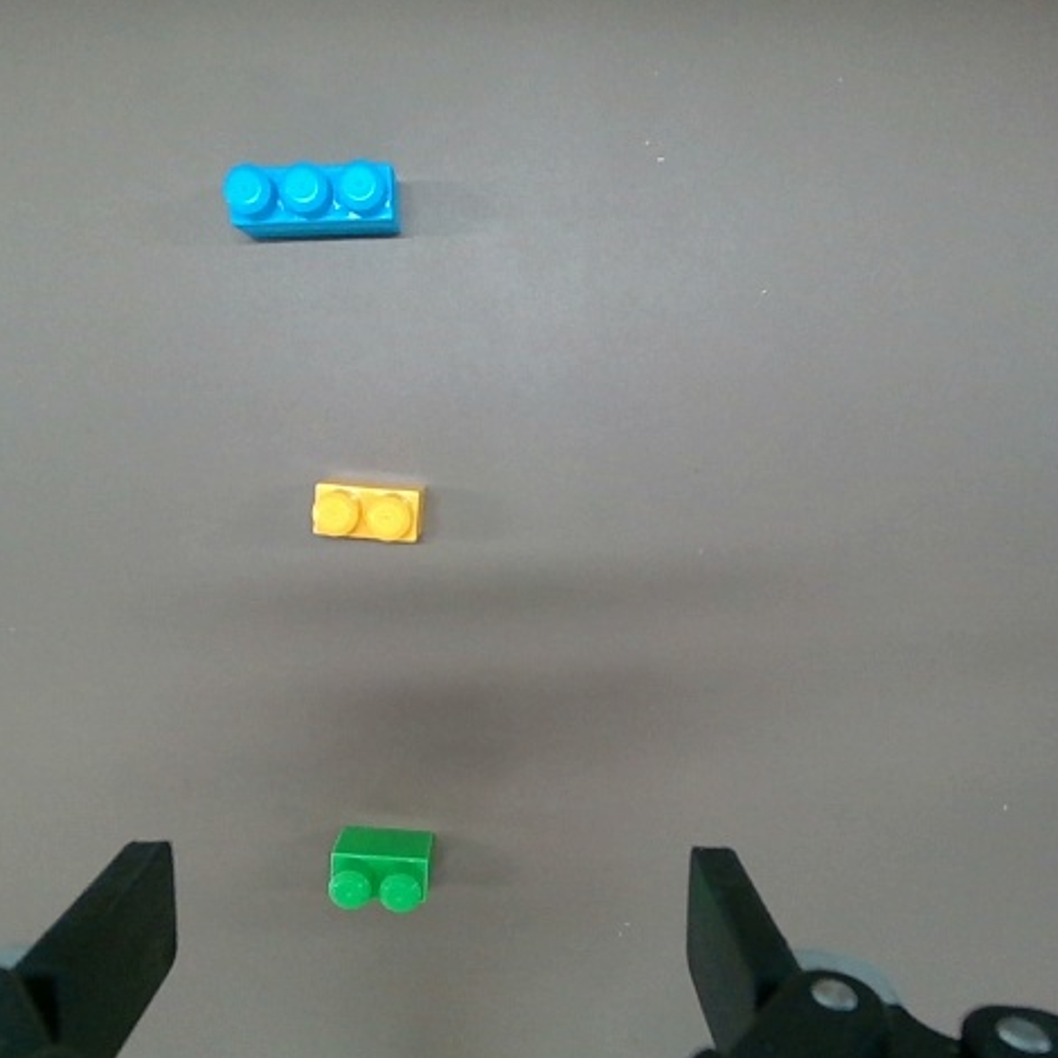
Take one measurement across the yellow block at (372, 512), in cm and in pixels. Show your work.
Physical size ≈ 6.4 cm
Edges: (313, 509), (421, 515)
Size in pixels = √((421 − 313)² + (515 − 509)²) = 108 px
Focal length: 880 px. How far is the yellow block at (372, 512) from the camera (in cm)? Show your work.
Depth = focal length × physical size / size in pixels = 880 × 6.4 / 108 = 52.1 cm
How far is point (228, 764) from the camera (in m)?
0.591
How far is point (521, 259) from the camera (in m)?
0.537
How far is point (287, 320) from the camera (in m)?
0.545
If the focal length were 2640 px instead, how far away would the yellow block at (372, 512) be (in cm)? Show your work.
Depth = focal length × physical size / size in pixels = 2640 × 6.4 / 108 = 156.4 cm
